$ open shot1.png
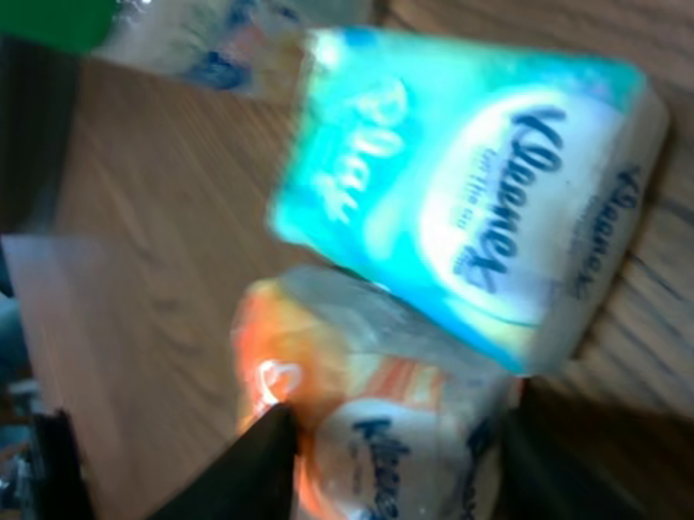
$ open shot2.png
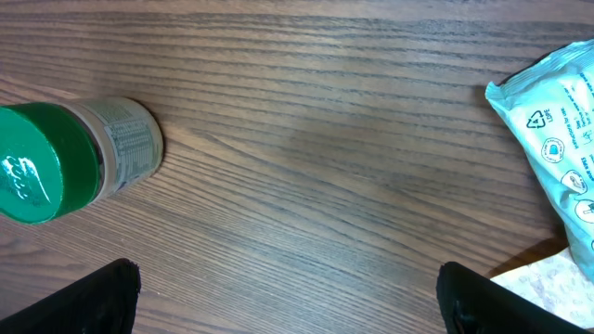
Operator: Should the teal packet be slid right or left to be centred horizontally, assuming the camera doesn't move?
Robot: Left.
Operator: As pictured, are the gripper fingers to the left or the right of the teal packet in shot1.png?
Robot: Left.
